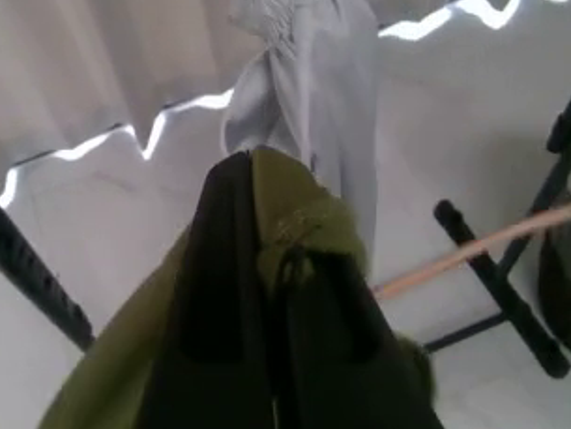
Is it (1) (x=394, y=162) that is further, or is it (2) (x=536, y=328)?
(1) (x=394, y=162)

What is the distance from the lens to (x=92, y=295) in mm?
1321

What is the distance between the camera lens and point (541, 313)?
4.218 ft

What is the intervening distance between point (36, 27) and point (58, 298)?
2.513 ft

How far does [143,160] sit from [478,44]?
0.946 metres

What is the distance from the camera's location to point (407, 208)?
142.0cm

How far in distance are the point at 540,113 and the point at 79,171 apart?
114.9cm

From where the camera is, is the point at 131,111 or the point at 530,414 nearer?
the point at 530,414

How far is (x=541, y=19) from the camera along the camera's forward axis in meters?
1.732

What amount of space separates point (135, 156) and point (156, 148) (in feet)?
0.186

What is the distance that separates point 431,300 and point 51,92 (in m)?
0.967

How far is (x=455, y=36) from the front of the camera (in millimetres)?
1705

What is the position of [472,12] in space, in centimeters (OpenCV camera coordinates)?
(51.4, -56.6, 175.3)

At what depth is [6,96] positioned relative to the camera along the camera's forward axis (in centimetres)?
131.9

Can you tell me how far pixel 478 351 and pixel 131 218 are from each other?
0.803m

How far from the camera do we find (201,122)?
5.186 feet

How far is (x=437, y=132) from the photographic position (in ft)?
5.002

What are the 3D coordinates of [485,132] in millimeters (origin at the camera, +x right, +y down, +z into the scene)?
(472, -199, 1525)

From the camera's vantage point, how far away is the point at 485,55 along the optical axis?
5.456 feet

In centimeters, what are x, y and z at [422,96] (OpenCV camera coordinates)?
(33.9, -30.1, 159.0)
